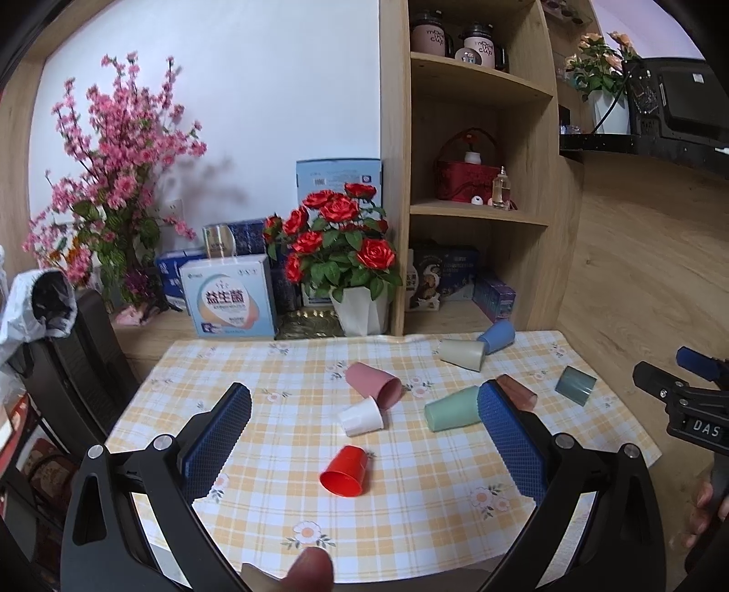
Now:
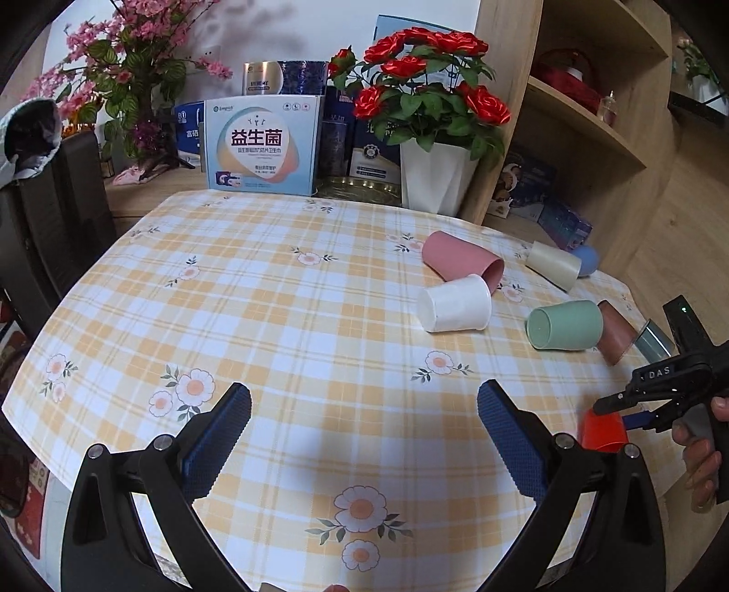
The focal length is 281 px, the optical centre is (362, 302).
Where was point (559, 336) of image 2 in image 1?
[442, 421]
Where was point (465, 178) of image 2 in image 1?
[381, 302]
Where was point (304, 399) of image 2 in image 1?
[276, 481]
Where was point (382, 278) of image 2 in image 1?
[321, 403]
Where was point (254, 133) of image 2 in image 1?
[222, 294]
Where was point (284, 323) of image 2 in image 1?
[262, 442]
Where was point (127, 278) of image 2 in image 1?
[160, 418]
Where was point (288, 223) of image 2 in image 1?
[259, 369]
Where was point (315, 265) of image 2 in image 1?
[277, 401]
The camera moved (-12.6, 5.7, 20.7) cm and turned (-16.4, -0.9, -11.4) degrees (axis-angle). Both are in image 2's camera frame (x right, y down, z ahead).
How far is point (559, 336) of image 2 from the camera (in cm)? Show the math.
Same point in image 1: (442, 421)
Lens distortion: too large to triangulate
Estimated depth ≈ 28.4 cm
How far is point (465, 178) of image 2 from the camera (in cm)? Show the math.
Same point in image 1: (381, 302)
Lens distortion: too large to triangulate
Estimated depth ≈ 48.7 cm
